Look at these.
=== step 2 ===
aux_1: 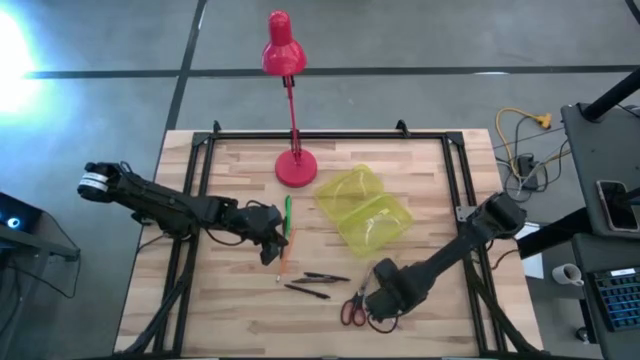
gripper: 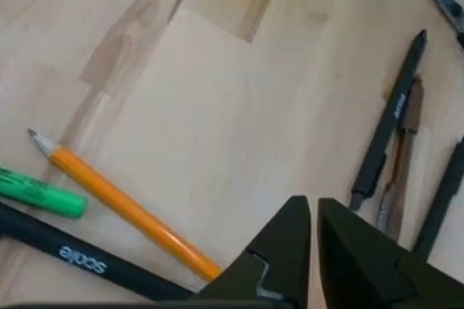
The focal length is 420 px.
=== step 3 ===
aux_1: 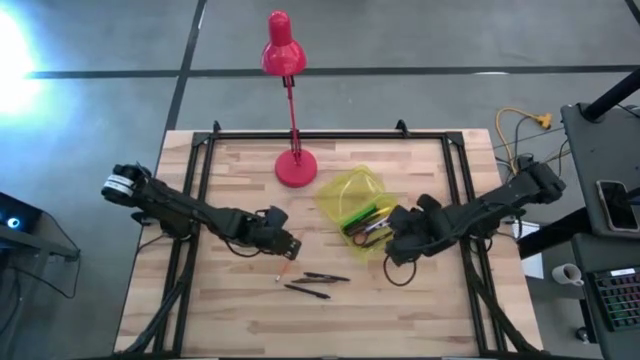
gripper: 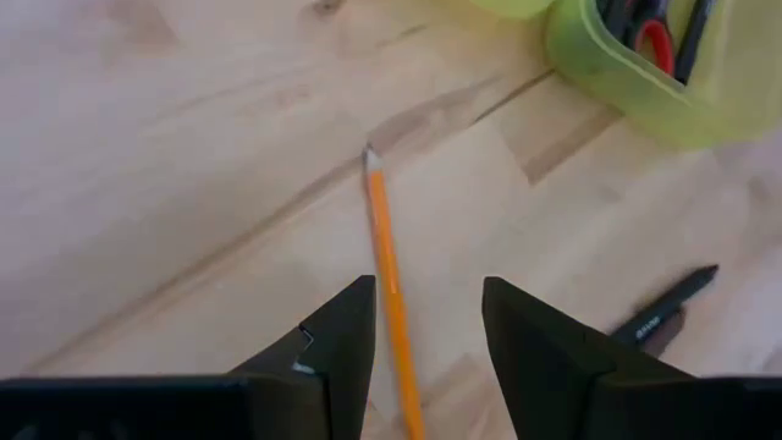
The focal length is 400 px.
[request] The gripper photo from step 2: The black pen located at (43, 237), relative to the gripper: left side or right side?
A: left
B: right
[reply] A
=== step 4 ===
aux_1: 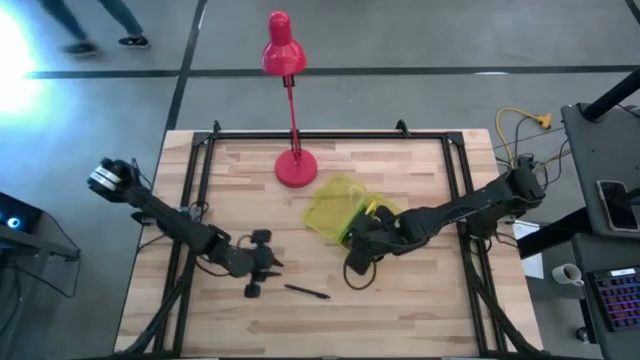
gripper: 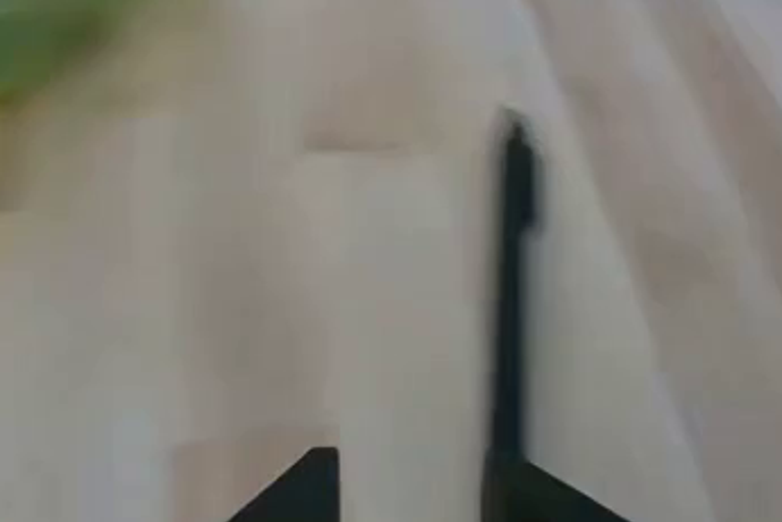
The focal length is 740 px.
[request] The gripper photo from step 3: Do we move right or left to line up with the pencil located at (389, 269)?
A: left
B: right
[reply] A
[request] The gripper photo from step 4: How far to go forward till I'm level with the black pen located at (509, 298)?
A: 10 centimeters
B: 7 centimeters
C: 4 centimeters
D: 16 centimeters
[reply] A
